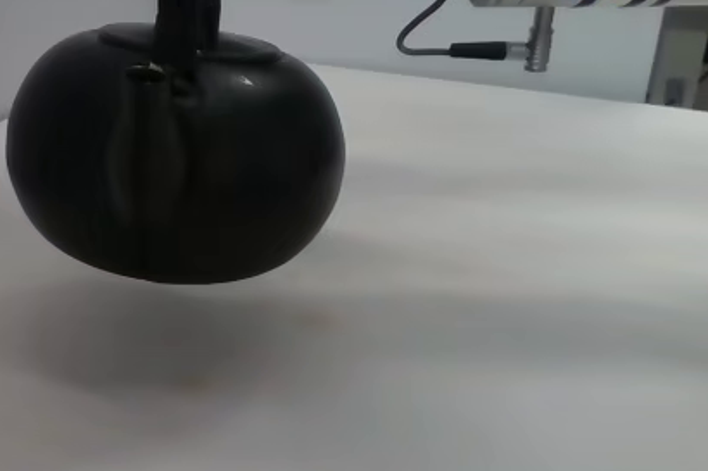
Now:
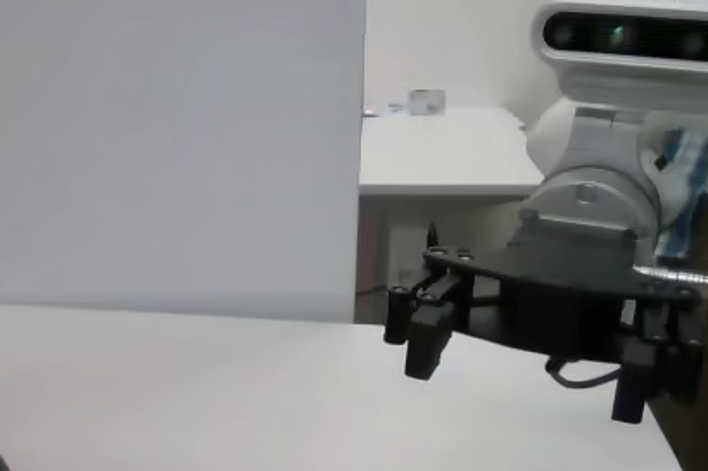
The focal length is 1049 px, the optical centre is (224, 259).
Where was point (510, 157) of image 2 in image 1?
out of view
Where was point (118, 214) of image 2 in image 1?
out of view
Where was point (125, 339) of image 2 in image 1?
[392, 98]
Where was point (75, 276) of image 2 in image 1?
[342, 33]
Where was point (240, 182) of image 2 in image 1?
out of view
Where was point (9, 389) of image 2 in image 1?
hidden
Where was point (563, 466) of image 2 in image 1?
out of view
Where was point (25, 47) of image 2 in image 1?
out of view
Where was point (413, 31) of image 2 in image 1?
out of view
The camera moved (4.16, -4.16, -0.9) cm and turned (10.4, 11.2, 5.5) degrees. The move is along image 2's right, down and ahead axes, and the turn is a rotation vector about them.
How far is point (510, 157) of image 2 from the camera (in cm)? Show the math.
Match in image 1: out of view, so can't triangulate
Depth ~ 200.9 cm
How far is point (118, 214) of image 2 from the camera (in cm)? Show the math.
Match in image 1: out of view, so can't triangulate
Depth ~ 86.6 cm
